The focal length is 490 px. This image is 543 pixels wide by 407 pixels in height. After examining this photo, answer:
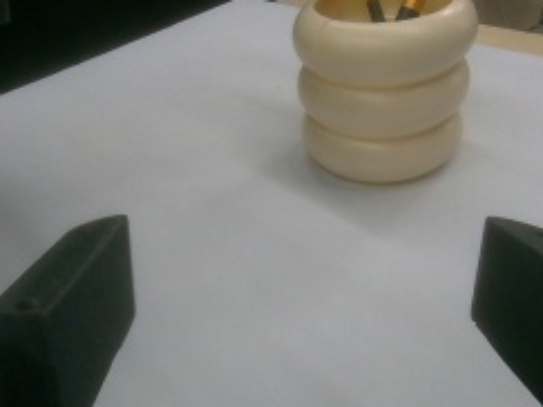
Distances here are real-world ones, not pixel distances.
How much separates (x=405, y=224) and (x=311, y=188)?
2.55 inches

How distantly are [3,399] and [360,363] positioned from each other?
0.546 ft

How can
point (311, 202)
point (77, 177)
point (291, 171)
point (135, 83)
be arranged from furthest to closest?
point (135, 83)
point (77, 177)
point (291, 171)
point (311, 202)

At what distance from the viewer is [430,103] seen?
0.881 ft

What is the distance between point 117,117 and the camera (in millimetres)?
419

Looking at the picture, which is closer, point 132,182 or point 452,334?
point 452,334

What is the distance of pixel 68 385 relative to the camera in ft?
0.235

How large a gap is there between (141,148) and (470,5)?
9.57 inches

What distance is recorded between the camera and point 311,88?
289 millimetres

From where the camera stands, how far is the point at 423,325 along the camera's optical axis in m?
0.221

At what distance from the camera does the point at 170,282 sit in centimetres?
26.0

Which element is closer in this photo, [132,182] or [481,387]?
[481,387]

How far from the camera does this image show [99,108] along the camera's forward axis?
436mm

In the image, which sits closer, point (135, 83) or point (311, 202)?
point (311, 202)

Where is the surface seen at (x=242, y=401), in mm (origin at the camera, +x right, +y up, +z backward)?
(-12, -83, -202)

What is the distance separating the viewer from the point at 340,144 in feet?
0.964

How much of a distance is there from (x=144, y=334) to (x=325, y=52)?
0.566 feet

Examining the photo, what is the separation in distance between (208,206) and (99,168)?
0.105 metres

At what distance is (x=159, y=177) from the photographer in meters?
0.341

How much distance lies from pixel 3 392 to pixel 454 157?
302 millimetres

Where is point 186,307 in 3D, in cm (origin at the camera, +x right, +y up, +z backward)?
(-4.3, -5.3, -24.5)

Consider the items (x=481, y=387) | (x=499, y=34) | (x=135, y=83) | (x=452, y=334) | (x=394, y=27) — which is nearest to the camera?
(x=481, y=387)

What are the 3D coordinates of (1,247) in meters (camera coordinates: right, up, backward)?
(-0.170, -0.027, -0.300)
